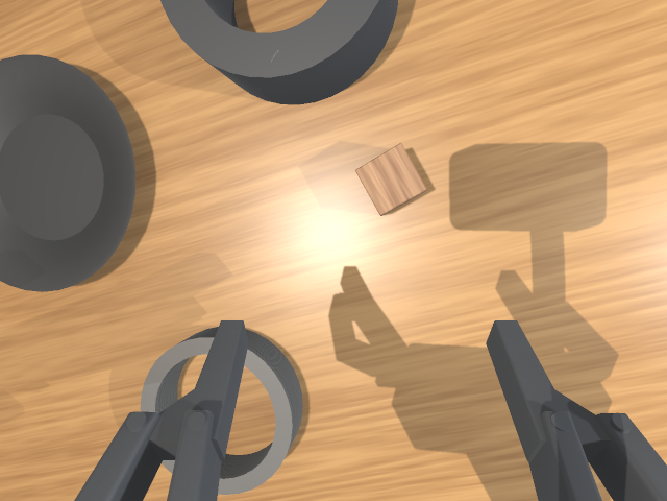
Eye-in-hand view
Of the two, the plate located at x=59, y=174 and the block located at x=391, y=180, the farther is the plate.
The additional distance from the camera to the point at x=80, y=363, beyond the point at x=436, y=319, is 4.6 cm.
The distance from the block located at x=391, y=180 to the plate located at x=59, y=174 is 21.7 cm.
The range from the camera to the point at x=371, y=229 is 23.4 cm.
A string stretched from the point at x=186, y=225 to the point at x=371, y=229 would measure 11.7 cm.
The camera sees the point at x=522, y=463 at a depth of 23.0 cm.
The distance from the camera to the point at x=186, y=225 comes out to 25.5 cm.
